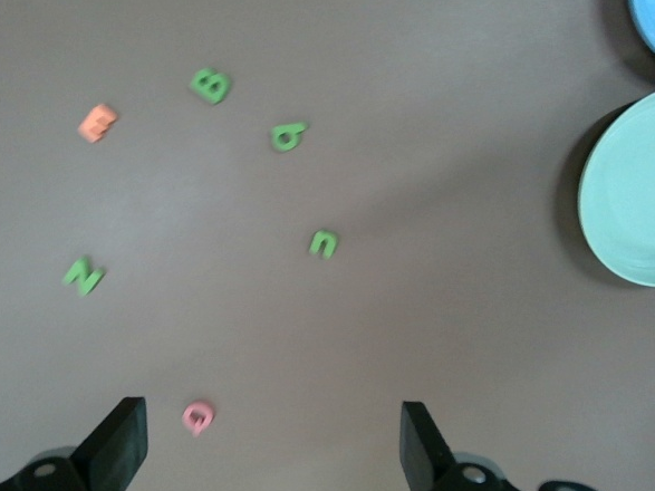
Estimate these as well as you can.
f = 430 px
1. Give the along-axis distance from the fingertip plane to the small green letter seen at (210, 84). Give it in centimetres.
Approximately 26.7 centimetres.
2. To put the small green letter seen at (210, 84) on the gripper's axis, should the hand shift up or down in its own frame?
Up.
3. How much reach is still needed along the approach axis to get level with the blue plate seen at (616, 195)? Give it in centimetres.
Approximately 28.4 centimetres.
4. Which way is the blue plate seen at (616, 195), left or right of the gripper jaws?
Right.
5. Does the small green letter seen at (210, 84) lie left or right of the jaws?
Left.
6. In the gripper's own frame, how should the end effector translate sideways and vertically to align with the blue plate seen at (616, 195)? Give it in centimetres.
33.2 centimetres right, 10.2 centimetres up.
